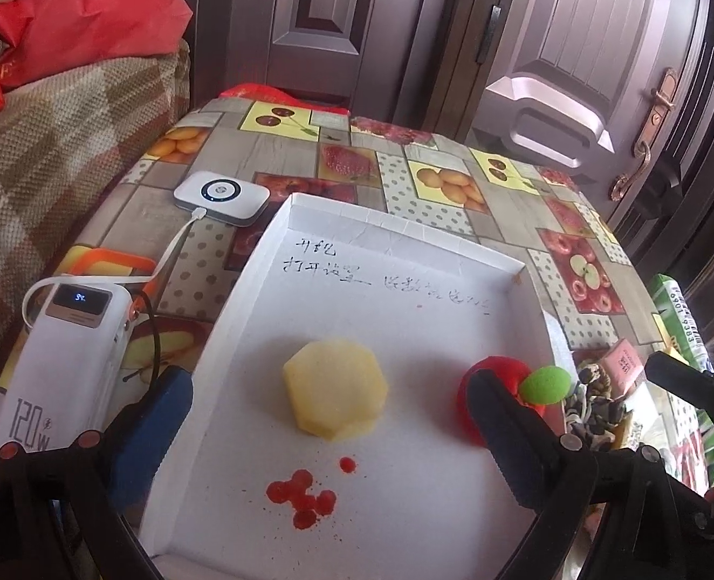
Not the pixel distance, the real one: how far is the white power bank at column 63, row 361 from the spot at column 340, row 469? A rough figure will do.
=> Close to 19 centimetres.
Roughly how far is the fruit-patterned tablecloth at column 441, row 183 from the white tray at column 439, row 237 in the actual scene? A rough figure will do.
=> Looks like 19 centimetres.
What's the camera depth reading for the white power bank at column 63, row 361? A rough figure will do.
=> About 14 centimetres from the camera.
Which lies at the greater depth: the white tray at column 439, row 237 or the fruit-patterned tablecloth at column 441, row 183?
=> The more distant is the fruit-patterned tablecloth.
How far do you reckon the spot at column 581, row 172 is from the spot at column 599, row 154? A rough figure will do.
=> Just about 9 centimetres.
